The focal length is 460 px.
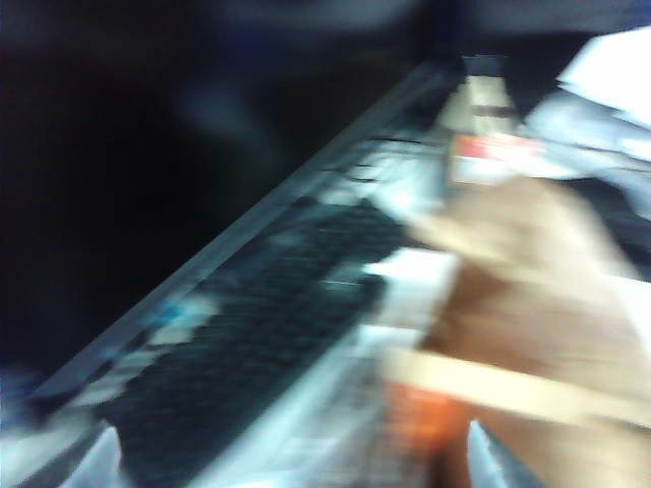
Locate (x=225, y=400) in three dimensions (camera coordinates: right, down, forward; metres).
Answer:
(-0.112, 0.159, 0.475)

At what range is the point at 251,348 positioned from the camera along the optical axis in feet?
1.680

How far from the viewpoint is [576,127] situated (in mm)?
674

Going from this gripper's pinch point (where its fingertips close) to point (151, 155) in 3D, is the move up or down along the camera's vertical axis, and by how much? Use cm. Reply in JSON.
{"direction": "up", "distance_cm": 10.8}

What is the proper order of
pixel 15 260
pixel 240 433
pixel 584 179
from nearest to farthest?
pixel 15 260, pixel 240 433, pixel 584 179

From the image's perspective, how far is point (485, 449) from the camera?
0.285 feet

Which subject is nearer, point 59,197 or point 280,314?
point 59,197

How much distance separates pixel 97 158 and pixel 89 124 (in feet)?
0.081

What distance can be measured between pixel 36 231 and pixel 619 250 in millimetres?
616

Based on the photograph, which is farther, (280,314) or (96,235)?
(280,314)

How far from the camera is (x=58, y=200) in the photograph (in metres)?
0.322

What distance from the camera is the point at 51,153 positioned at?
305mm

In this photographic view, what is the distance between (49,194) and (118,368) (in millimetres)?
263

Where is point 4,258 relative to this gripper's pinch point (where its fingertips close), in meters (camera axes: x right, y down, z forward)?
(-0.212, -0.029, 0.216)

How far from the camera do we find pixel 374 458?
43.0 centimetres

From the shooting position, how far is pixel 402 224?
0.608 meters

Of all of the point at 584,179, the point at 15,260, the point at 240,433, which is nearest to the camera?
the point at 15,260

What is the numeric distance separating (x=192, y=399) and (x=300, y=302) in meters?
0.155

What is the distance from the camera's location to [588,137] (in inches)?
26.21

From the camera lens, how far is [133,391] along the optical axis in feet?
1.611

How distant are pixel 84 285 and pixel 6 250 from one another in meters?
0.066

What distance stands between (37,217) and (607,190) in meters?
0.673

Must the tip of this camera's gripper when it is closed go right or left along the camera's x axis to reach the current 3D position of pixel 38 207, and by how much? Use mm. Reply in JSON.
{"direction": "left", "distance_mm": 191}

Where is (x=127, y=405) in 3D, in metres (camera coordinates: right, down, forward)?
(-0.214, 0.166, 0.482)

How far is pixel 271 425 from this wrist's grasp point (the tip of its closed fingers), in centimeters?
39.1

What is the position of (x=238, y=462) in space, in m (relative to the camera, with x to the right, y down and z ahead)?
(-0.090, 0.204, 0.437)

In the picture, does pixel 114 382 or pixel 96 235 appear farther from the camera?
pixel 114 382
